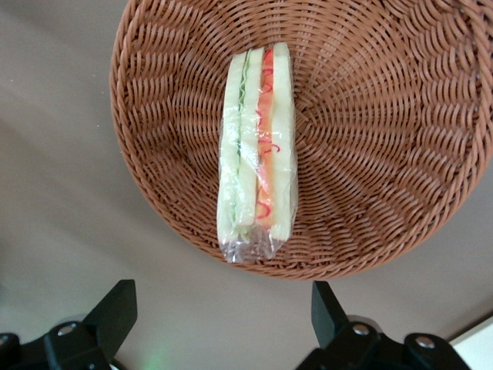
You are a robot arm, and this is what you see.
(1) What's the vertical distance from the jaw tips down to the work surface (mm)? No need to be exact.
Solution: 161
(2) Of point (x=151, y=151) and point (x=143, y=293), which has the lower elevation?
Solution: point (x=143, y=293)
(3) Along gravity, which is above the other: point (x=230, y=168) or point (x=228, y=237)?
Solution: point (x=228, y=237)
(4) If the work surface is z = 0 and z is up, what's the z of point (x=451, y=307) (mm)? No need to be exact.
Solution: 0
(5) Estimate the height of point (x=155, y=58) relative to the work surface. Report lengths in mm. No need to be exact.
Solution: 28
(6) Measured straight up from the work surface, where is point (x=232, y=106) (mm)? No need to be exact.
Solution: 66
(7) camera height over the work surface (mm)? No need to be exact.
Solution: 278
